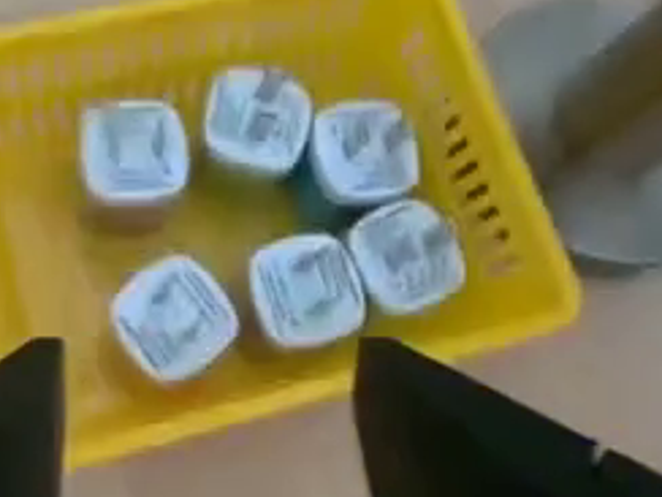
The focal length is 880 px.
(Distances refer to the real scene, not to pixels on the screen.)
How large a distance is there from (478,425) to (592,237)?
0.218 meters

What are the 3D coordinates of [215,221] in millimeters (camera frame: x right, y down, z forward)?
(-36, -8, 267)

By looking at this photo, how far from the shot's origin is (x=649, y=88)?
0.270 metres

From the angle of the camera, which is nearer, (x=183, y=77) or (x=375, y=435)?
(x=375, y=435)

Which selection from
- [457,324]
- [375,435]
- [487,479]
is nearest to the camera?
[487,479]

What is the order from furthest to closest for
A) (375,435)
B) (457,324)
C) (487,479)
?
(457,324)
(375,435)
(487,479)

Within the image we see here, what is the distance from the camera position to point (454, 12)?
0.253 meters

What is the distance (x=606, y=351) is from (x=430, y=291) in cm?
8.4

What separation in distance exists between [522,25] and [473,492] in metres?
0.244

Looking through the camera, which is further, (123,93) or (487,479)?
(123,93)

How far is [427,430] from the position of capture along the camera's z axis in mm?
90

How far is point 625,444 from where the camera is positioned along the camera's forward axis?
29.4 cm

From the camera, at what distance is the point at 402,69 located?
26.8 cm

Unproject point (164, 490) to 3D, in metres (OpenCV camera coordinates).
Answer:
(-0.047, 0.068, 0.245)

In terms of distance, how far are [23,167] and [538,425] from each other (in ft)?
0.669

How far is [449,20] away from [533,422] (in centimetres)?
18.3

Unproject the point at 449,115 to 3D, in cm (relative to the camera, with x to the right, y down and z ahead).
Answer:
(3.1, -3.7, 25.7)

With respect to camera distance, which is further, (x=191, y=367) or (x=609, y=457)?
(x=191, y=367)

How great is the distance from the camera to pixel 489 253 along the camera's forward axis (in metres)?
0.250

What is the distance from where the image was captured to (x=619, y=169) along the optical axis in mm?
297

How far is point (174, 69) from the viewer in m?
0.249

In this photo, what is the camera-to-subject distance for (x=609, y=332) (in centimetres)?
30.3
